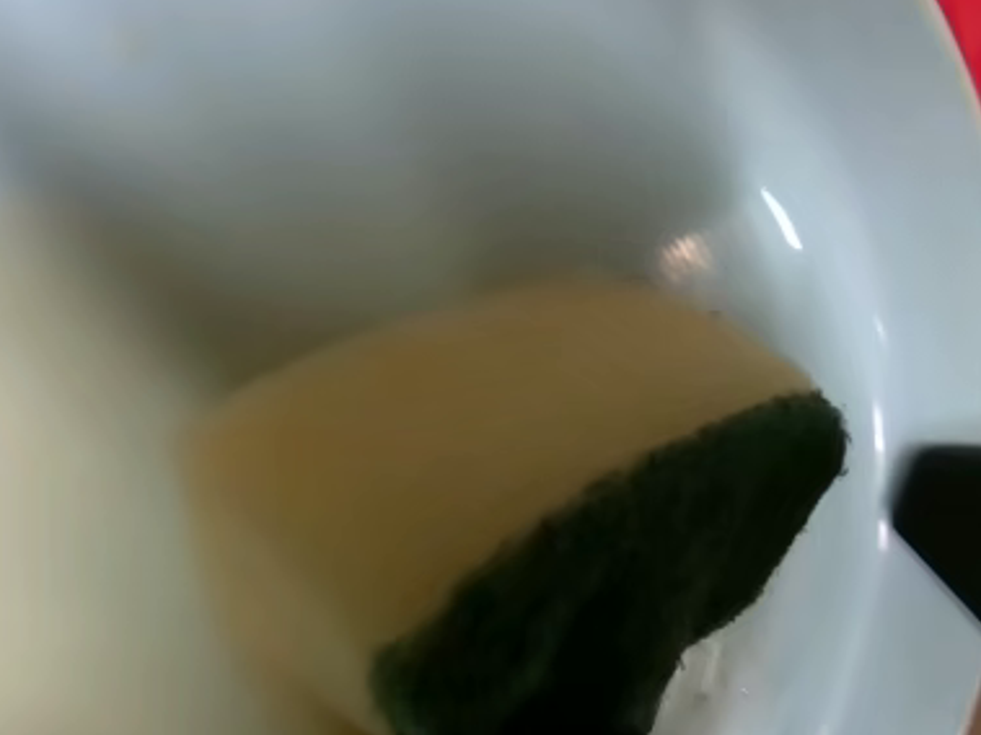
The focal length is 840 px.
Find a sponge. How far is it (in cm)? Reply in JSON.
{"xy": [506, 493], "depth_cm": 7.8}
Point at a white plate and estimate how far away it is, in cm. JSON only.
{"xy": [363, 146], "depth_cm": 7.8}
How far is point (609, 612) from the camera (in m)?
0.081
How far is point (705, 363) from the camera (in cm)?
9.0
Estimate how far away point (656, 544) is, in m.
0.082
